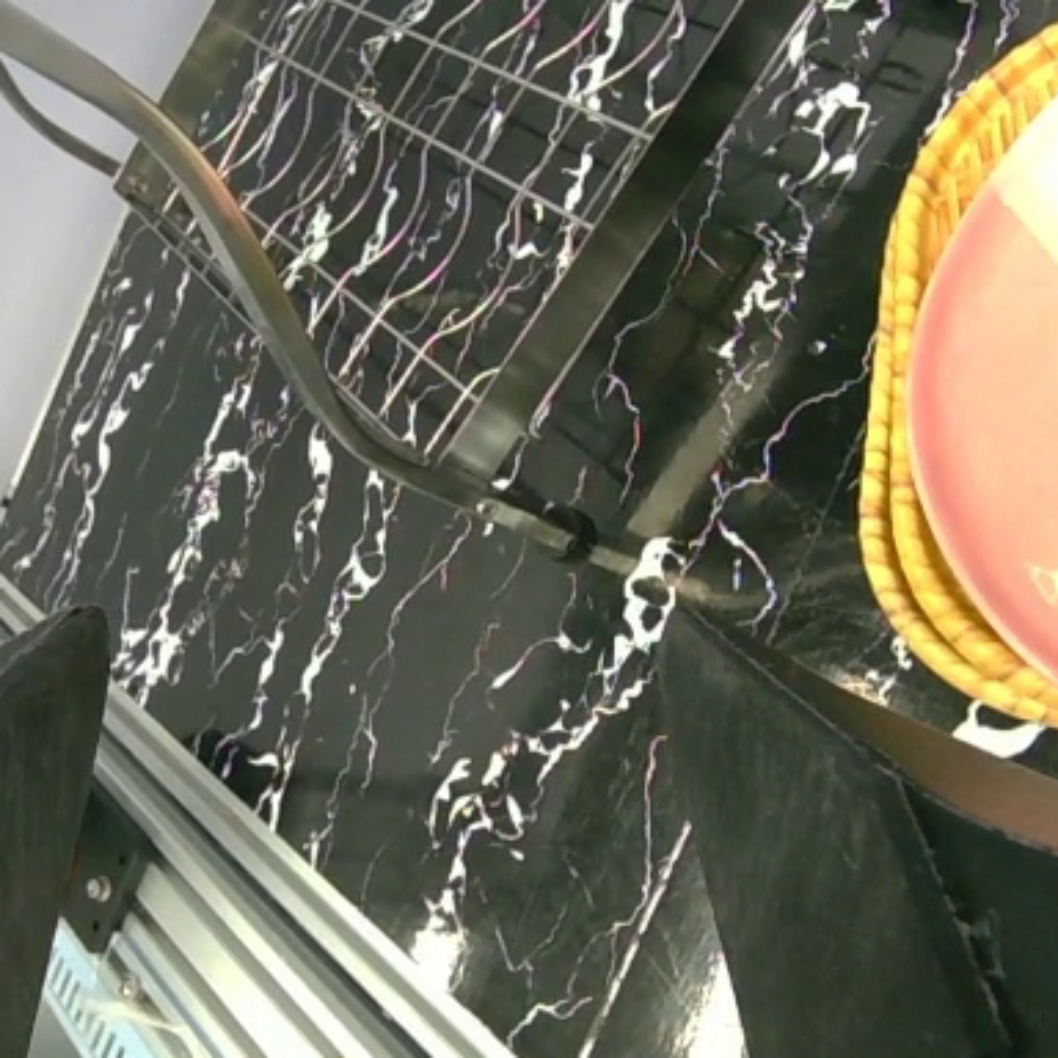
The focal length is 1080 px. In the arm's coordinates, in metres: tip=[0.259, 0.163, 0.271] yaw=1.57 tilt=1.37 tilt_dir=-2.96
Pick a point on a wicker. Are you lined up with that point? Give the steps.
Wicker: pixel (929, 613)
Where the gripper would land, going straight down: (964, 811)
Gap right in the image ≈ 0.018 m (as if seen from straight overhead; perspective puts the point's pixel left of the landing spot)
Gap up in the image ≈ 0.044 m
Image right, in the arm's axes = (cos(yaw), sin(yaw)) = (cos(1.57), sin(1.57)) = (0.001, 1.000)
Image up, in the arm's axes = (-sin(yaw), cos(yaw)) = (-1.000, 0.001)
Move = gap right · image right + gap up · image up = 0.018 · (0.001, 1.000) + 0.044 · (-1.000, 0.001) = (-0.044, 0.018) m
Goal = tip + move = (0.259, 0.163) + (-0.044, 0.018) = (0.215, 0.181) m
Distance to move = √((-0.044)² + 0.018²) = 0.048 m
Lined up (within 0.02 m)? 0.048 ≥ 0.02, so no
